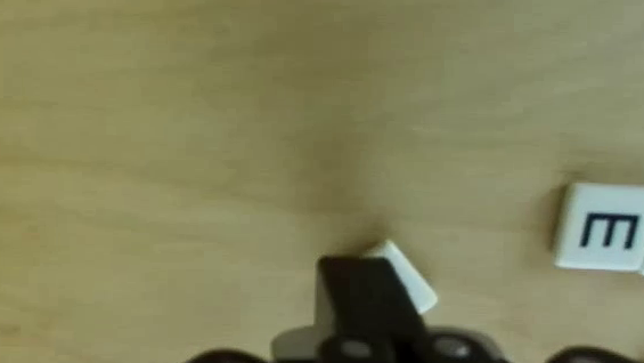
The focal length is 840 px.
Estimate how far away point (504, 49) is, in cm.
16.6
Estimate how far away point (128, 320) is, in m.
0.191
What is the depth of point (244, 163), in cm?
17.6
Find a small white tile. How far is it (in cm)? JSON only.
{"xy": [606, 218], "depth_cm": 17.5}
